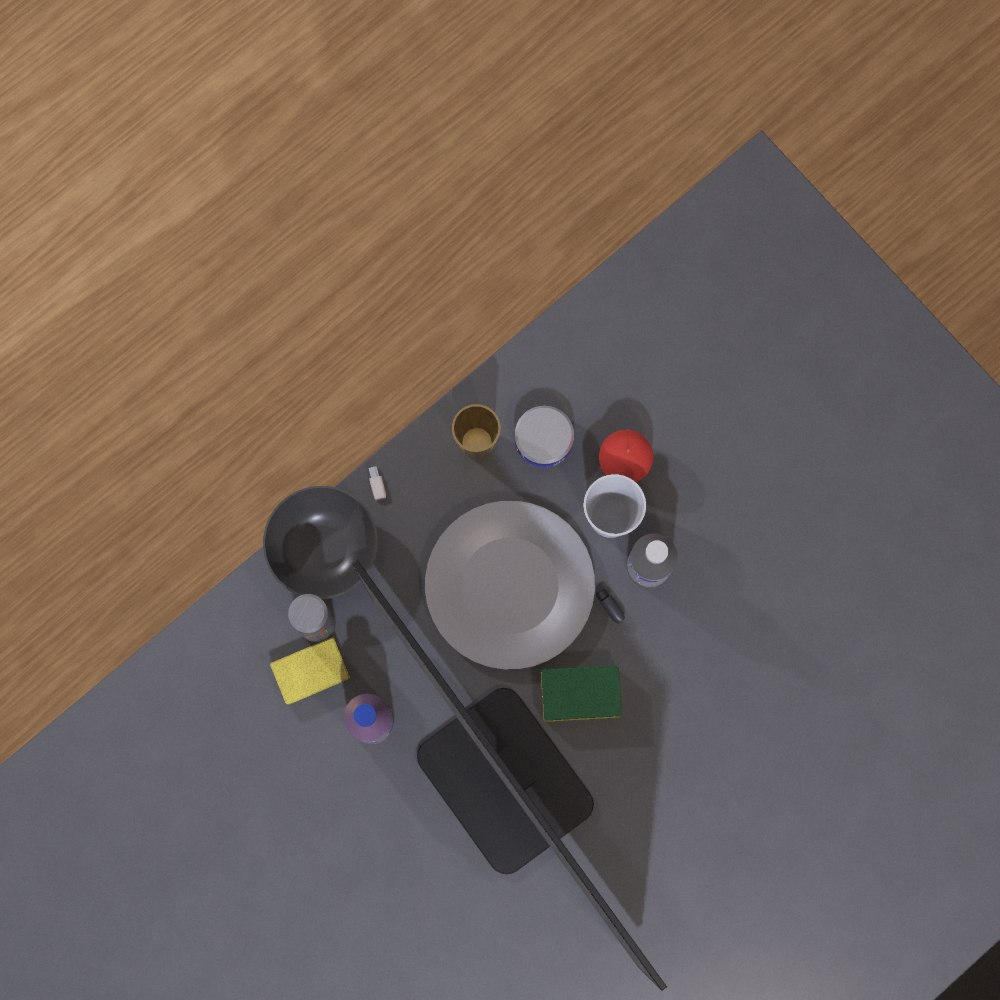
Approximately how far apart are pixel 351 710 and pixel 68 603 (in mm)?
1236

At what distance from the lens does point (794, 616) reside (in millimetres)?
2639

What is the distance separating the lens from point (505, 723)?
260.3 cm

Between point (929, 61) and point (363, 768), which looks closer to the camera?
point (363, 768)

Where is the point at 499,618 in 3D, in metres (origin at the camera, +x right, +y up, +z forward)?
(-0.001, -0.168, 2.634)

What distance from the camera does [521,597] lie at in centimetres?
263.9

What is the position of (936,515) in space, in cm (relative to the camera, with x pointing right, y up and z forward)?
(62.6, -2.2, 266.4)

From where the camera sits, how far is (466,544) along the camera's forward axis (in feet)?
8.685

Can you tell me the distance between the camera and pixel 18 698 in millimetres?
3525

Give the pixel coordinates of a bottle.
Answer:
[651, 560]

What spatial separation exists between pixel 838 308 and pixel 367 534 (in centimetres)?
76.3

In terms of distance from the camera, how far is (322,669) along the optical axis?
2.601 m

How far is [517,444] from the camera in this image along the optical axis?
8.691 ft

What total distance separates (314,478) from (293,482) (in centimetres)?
4.1

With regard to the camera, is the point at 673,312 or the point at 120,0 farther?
the point at 120,0

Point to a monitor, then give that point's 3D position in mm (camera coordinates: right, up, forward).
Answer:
[488, 791], at (-16, -406, 2586)

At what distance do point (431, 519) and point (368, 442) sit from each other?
0.972 m

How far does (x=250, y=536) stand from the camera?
11.743ft
